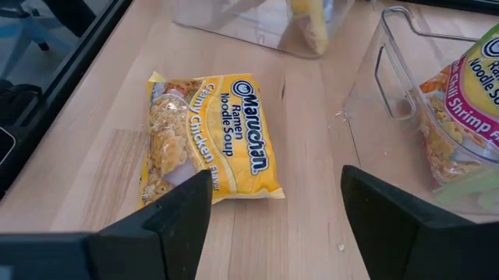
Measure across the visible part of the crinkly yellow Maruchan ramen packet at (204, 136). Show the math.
True size ≈ 10.0 cm
Opposite edges: (149, 139), (268, 133)
Size in the image = √((268 - 149)² + (139 - 133)²) = 119 px
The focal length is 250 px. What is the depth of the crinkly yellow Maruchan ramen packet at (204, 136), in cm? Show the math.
Distance = focal length × true size / size in the image = 250 × 10.0 / 119 = 21.0 cm
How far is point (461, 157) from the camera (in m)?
0.221
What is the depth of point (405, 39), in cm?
39.7
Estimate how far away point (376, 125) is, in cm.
28.7
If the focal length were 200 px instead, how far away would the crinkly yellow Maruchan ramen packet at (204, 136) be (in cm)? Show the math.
Distance = focal length × true size / size in the image = 200 × 10.0 / 119 = 16.8 cm
